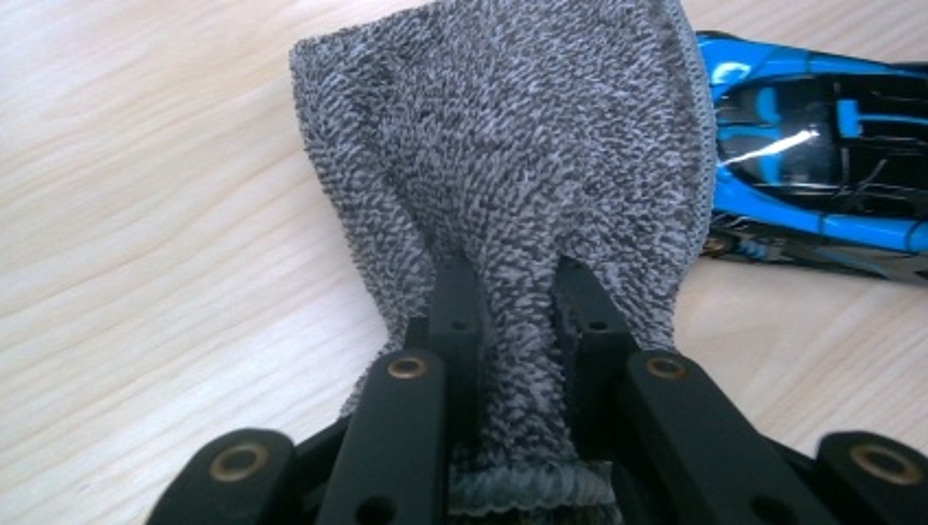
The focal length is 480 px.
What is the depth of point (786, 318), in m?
0.145
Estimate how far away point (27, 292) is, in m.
0.144
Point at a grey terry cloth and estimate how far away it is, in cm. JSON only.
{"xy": [506, 125], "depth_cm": 10.8}
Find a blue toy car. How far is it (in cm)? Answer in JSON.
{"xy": [819, 206], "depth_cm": 12.9}
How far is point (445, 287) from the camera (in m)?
0.087
